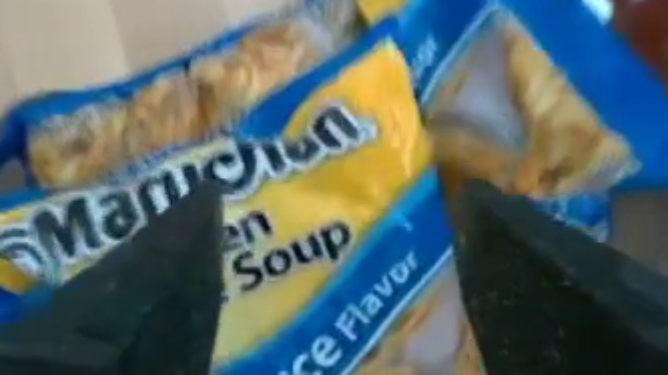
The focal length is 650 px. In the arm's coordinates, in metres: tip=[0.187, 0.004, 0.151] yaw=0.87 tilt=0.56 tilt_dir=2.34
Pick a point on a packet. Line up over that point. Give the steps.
Packet: pixel (364, 313)
Going straight down, the gripper lands at: (300, 228)
Gap right in the picture ≈ 0.018 m
Gap up in the picture ≈ -0.023 m
Picture right, in the arm's axes = (cos(yaw), sin(yaw)) = (cos(0.87), sin(0.87)) = (0.645, 0.764)
Picture up, in the arm's axes = (-sin(yaw), cos(yaw)) = (-0.764, 0.645)
Move = gap right * picture right + gap up * picture up = 0.018 * (0.645, 0.764) + (-0.023) * (-0.764, 0.645) = (0.029, -0.001) m
Goal = tip + move = (0.187, 0.004) + (0.029, -0.001) = (0.216, 0.003) m
Length of the move = sqrt(0.029^2 + (-0.001)^2) = 0.029 m
Already lined up (within 0.02 m)? 0.029 >= 0.02, so no
